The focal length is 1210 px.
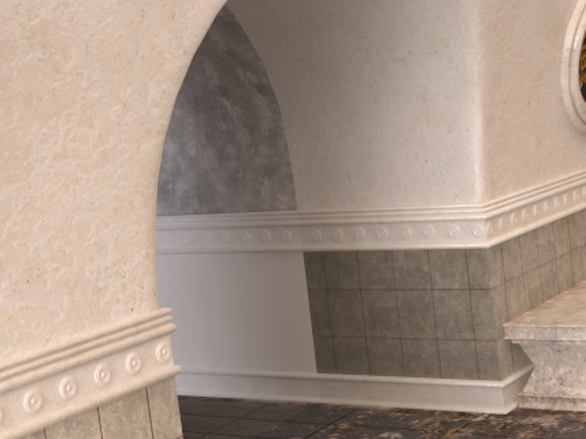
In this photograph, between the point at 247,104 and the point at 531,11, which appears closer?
the point at 531,11

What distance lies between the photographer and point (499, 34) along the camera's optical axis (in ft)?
21.9

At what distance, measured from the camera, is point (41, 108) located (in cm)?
403

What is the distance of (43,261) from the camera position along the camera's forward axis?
4.16 metres

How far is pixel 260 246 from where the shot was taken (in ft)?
25.5

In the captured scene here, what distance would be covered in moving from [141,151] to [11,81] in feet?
2.28

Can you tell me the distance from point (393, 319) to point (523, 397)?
90 cm

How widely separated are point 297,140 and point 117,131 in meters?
3.18

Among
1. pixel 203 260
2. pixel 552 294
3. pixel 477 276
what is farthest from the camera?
pixel 203 260

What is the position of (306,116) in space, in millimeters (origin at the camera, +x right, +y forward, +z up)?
(81, 7379, 623)

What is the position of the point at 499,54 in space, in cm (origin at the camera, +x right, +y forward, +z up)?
(116, 674, 93)

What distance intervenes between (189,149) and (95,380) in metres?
3.76

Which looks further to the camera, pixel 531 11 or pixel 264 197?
pixel 264 197

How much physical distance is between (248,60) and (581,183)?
92.9 inches

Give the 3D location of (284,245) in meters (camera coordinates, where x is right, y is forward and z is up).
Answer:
(-0.05, 7.68, -0.16)

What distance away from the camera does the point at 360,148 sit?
7222 millimetres

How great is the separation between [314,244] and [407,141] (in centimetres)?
96

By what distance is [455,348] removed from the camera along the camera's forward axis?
23.2 feet

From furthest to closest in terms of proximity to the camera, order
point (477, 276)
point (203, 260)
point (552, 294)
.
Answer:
point (203, 260), point (552, 294), point (477, 276)

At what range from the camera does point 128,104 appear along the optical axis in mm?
4361

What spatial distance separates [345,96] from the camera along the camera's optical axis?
7.16 m

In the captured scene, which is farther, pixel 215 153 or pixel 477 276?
pixel 215 153

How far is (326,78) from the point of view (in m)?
7.16
